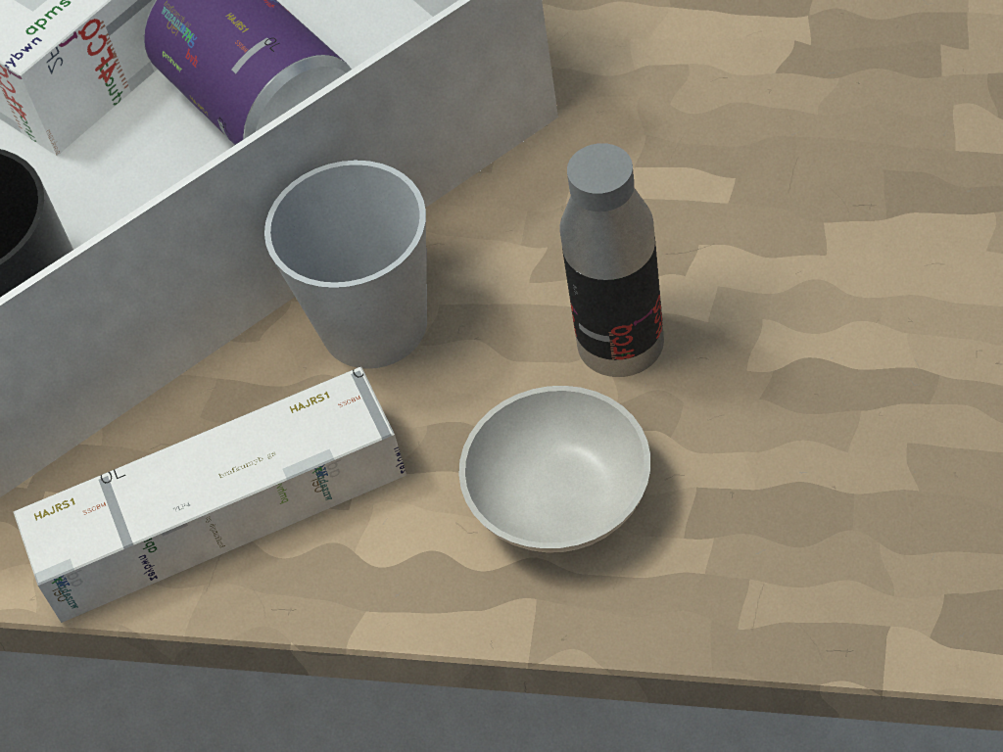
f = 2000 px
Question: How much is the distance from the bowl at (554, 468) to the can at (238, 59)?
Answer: The bowl at (554, 468) and the can at (238, 59) are 28.5cm apart.

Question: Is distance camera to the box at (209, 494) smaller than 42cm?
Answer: no

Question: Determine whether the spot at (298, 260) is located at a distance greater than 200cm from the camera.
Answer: no

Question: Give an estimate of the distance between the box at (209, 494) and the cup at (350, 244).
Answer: The segment joining the box at (209, 494) and the cup at (350, 244) has a length of 16.3cm.

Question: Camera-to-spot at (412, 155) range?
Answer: The depth of the spot at (412, 155) is 105.3cm.

